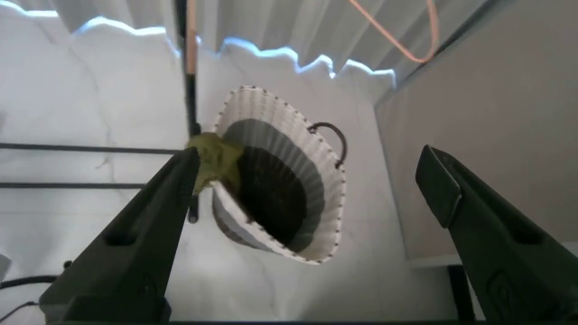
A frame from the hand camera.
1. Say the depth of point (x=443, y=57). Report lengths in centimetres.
approximately 117.2 cm
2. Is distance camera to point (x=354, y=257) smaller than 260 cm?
yes
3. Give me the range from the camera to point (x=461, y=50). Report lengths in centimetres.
approximately 110.7 cm
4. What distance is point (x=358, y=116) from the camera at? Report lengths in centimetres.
approximately 146.7 cm
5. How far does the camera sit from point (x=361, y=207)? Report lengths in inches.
approximately 51.1 in
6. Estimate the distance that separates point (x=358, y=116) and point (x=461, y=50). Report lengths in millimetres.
approximately 517 mm
